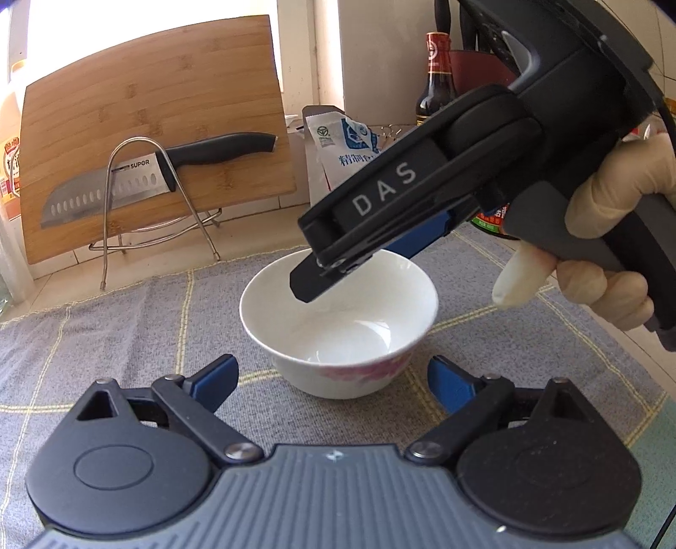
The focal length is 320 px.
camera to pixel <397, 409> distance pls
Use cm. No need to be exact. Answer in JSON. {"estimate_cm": 17}
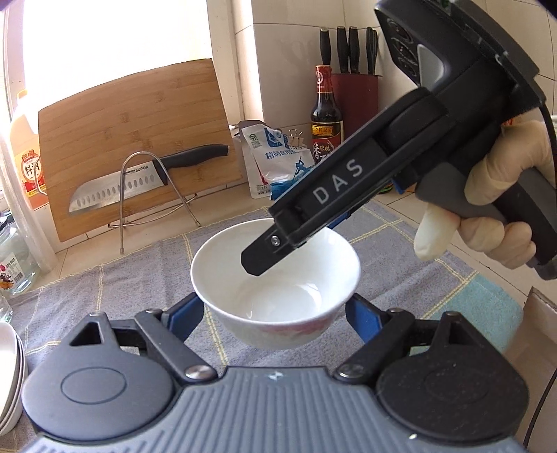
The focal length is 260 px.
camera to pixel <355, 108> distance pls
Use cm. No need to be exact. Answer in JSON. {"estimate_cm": 49}
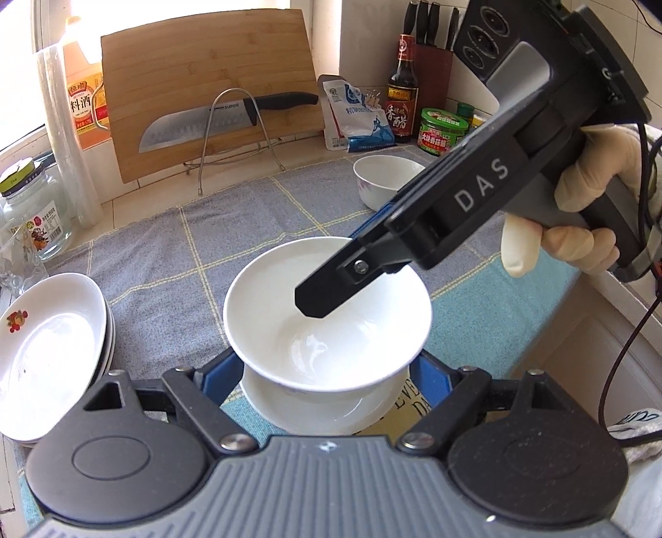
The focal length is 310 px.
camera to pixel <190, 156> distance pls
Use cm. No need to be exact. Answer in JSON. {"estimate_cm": 41}
